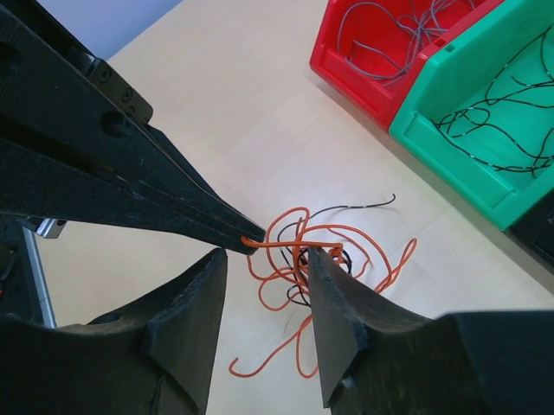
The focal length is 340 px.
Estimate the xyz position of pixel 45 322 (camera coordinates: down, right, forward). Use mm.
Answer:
(121, -250, 362)

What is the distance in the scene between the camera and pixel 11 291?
394 mm

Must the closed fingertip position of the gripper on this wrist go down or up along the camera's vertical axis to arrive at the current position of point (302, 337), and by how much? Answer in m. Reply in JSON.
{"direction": "down", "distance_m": 0.085}

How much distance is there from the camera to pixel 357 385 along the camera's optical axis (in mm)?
61

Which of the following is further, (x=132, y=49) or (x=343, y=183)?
(x=132, y=49)

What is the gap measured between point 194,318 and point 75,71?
77 millimetres

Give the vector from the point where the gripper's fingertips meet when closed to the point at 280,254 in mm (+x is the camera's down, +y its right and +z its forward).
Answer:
(22, 7, 163)

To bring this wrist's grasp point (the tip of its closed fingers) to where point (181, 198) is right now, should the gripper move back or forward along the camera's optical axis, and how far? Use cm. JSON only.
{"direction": "back", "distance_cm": 2.0}

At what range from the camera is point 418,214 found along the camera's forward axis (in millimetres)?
287

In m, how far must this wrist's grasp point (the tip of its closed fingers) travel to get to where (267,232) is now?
0.177

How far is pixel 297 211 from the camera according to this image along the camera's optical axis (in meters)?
0.324

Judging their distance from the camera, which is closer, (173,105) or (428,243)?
(428,243)

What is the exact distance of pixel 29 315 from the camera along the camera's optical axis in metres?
0.371

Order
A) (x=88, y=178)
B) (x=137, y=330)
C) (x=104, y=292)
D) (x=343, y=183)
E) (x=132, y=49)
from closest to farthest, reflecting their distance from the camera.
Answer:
(x=137, y=330)
(x=88, y=178)
(x=343, y=183)
(x=104, y=292)
(x=132, y=49)

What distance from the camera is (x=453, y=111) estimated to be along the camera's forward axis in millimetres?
303

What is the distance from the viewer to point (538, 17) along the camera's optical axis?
0.885 ft

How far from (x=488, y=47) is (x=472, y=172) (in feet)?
0.337

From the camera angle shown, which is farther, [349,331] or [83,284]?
[83,284]

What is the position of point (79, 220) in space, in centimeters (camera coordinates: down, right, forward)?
(0.3, -6.6, 11.2)

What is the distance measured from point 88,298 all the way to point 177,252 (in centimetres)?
11.2

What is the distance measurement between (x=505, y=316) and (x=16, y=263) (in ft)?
1.656

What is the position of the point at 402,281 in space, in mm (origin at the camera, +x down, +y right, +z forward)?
(57, 98, 271)

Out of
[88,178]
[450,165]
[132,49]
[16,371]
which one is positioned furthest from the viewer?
[132,49]

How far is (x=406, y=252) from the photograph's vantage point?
0.278 meters

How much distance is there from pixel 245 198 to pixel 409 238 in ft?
0.529

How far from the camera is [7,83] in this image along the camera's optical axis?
8.6 cm
